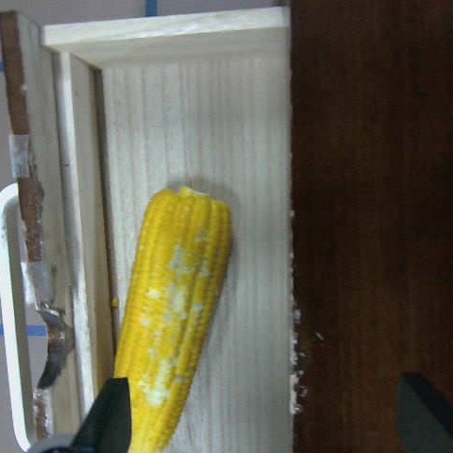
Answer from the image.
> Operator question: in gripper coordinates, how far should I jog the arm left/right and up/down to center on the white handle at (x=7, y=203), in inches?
Left: 5.4 in; up: 2.4 in.
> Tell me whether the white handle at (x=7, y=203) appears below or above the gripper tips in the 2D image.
Above.
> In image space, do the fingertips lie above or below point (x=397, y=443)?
Above.
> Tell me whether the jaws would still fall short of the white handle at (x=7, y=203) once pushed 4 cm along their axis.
Yes.
